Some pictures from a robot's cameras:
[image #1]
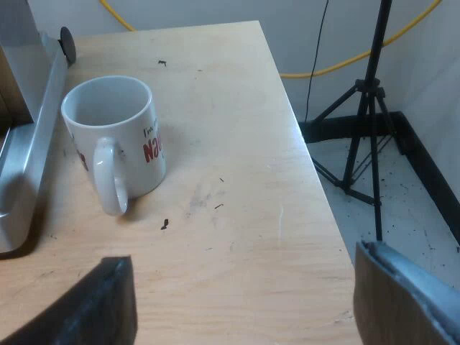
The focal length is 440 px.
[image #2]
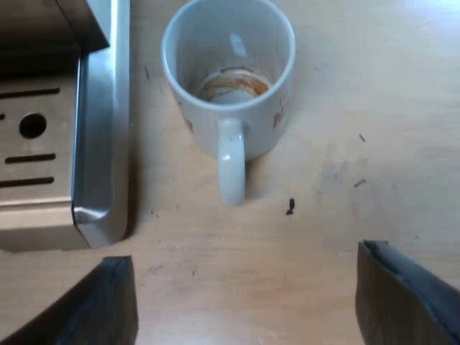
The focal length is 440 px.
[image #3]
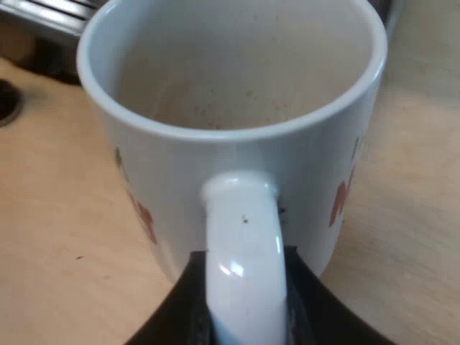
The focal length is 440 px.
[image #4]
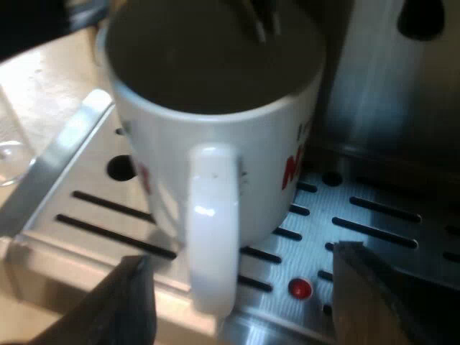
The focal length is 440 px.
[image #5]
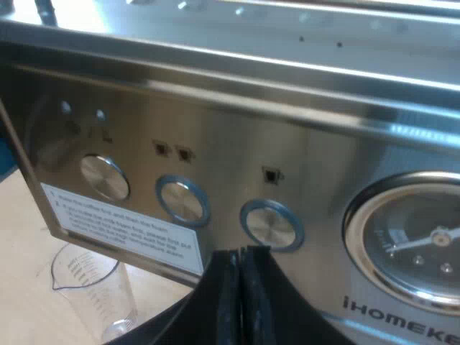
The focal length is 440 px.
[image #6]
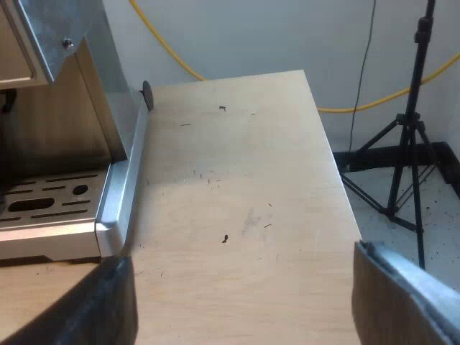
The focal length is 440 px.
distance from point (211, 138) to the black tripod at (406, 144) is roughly 79 cm
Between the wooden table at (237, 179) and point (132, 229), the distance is 16 cm.
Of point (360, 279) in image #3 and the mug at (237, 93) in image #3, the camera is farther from point (360, 279) in image #3.
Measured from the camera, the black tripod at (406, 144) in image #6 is 128 cm away.
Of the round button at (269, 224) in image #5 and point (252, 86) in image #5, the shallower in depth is point (252, 86) in image #5.
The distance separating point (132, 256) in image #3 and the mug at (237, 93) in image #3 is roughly 19 cm.
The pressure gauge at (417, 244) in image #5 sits 11 cm from the camera.
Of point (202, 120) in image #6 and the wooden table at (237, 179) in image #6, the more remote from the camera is point (202, 120) in image #6.
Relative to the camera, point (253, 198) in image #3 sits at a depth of 10 cm.
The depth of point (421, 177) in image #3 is 36 cm.
